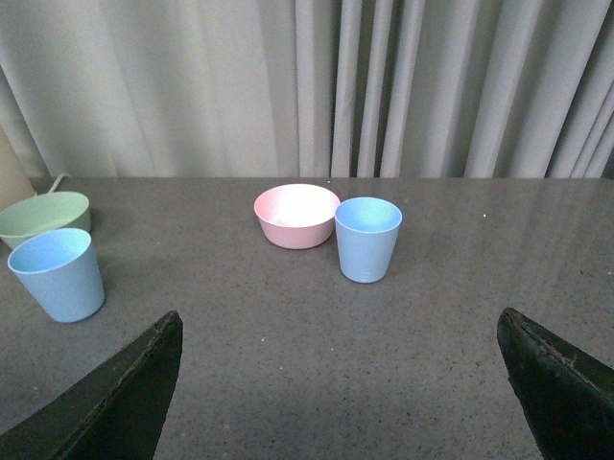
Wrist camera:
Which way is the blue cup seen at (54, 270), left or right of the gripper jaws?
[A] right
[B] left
B
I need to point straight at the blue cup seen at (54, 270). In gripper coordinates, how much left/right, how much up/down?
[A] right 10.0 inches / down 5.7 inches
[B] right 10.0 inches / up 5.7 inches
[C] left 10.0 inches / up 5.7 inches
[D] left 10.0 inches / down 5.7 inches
D
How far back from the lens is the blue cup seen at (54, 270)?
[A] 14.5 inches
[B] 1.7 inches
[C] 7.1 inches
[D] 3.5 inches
A
